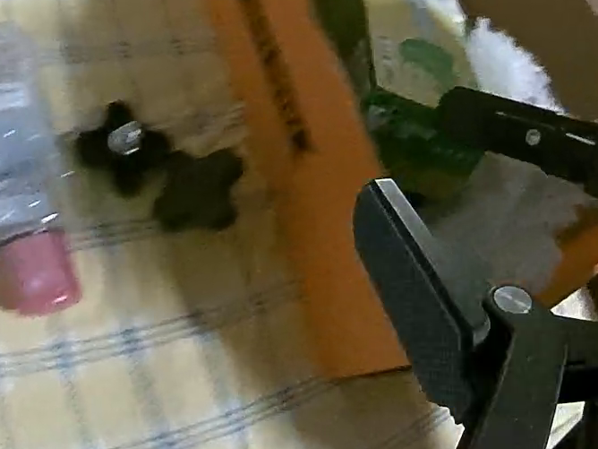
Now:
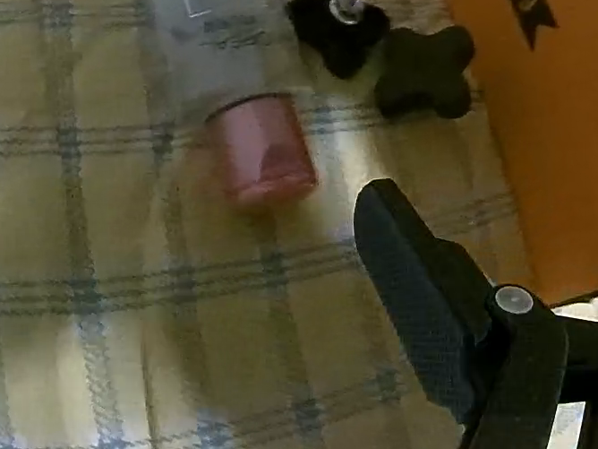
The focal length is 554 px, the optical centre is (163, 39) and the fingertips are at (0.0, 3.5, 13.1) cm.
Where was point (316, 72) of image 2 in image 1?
[101, 194]
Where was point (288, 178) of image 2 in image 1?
[55, 296]
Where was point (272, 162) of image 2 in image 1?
[43, 285]
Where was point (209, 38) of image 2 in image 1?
out of view
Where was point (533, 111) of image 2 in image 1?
[303, 218]
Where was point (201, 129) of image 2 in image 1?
out of view
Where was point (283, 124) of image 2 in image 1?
[52, 254]
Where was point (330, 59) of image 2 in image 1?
[114, 182]
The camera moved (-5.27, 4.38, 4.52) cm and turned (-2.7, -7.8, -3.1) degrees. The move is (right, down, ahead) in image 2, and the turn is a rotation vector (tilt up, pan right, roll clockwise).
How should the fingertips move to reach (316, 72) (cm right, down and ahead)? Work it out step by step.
Same point in image 1: (101, 194)
Lens distortion: small
Corrected for the turn = (101, 194) rotated by (2.7, 7.8, 3.1) degrees = (170, 164)
Shift in x = 170 − 316 = -146 px
Pixels from centre = 170 − 163 = 7 px
Depth = (focal length × move right − pixels from centre × move ahead) ÷ shift = (554 × (-5.27) − 7 × 4.52) ÷ (-146) = (-2919.58 − 31.64) ÷ (-146) = -2951.22 ÷ (-146) = 20.2 cm
Right of the camera = (x − centre x) × depth ÷ focal length = (316 − 163) × 20.2 ÷ 554 = 5.6 cm
Down from the camera = (y − centre y) × depth ÷ focal length = (72 − 39) × 20.2 ÷ 554 = 1.2 cm
Offset = (right, down, depth) − fingertips = (5.6, 1.2, 20.2) − (0.0, 3.5, 13.1) = (5.6, -2.3, 7.1) cm
Between the fingers? no
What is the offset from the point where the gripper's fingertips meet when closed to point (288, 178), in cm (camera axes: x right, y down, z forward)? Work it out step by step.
Same point in image 1: (55, 296)
Lens distortion: too large to triangulate
Estimated depth ≈ 14.5 cm
Right of the camera ≈ 3.4 cm
Down from the camera ≈ 3.8 cm
Offset = (right, down, depth) − fingertips = (3.4, 3.8, 14.5) − (0.0, 3.5, 13.1) = (3.4, 0.3, 1.4) cm
Between the fingers? maybe
